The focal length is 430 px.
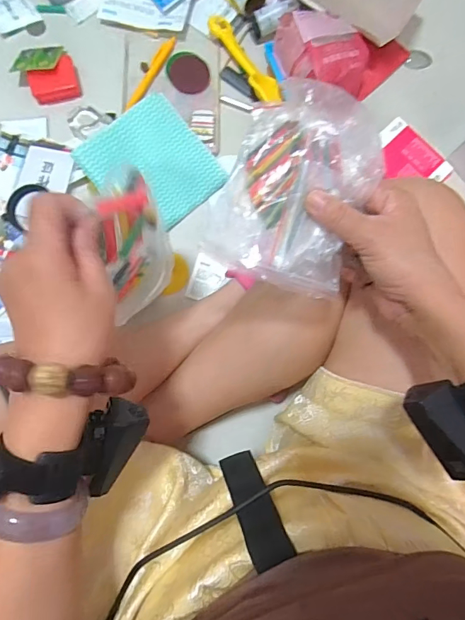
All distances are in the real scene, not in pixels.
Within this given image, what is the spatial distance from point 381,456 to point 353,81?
0.476m

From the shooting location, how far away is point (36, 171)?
56.5 centimetres

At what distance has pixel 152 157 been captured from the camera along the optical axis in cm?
55.5

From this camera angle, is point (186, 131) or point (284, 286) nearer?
point (284, 286)

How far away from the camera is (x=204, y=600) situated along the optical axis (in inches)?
12.19

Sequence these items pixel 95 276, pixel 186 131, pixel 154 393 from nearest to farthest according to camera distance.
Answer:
pixel 95 276
pixel 154 393
pixel 186 131

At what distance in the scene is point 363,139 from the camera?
1.044 ft

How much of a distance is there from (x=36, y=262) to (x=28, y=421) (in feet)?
0.316

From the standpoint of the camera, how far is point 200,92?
23.67 inches

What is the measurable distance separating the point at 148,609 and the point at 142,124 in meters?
0.524

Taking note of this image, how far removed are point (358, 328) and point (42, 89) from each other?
20.47 inches

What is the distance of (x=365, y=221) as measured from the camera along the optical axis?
29.8cm

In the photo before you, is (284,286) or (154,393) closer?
(284,286)

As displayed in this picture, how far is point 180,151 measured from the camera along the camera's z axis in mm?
560

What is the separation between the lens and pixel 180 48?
617 millimetres

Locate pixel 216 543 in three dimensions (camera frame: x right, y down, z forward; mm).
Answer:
(-13, 188, 343)

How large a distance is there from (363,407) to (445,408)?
111mm

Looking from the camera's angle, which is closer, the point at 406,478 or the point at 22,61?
the point at 406,478

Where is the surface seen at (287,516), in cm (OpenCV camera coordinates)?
(4.3, 16.2, 33.5)

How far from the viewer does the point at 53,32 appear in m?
0.606

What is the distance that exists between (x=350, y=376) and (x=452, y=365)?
4.15 inches

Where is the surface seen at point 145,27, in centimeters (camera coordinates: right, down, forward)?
(-12.4, -40.1, 60.7)

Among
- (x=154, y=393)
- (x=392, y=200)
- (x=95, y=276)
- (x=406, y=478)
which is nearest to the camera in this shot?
(x=95, y=276)
